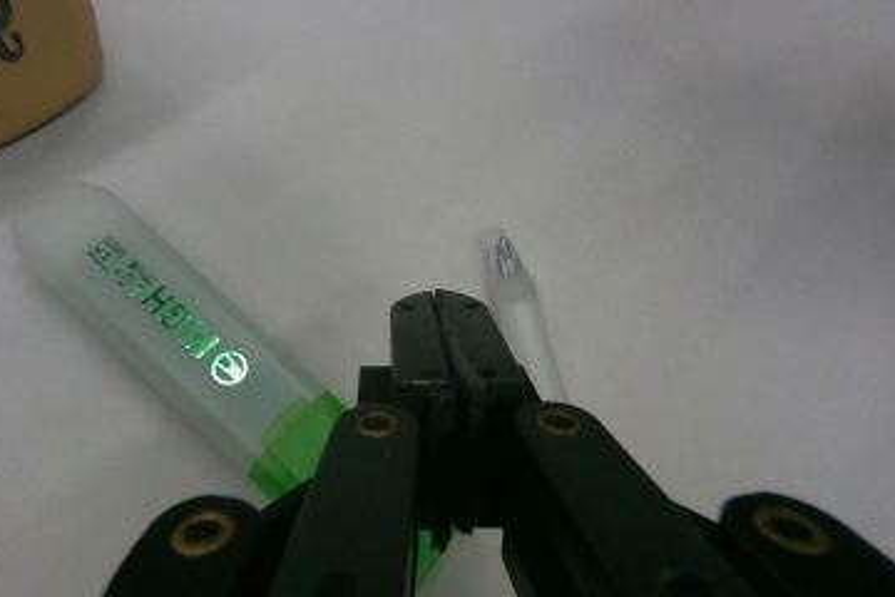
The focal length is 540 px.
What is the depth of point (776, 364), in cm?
15.4
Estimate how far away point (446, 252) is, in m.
0.154
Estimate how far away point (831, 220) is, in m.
0.186
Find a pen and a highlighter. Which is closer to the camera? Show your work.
Pen: pixel (513, 289), depth: about 14.2 cm
Highlighter: pixel (264, 411), depth: about 11.2 cm
Compare the depths: 11.2 < 14.2
Answer: highlighter
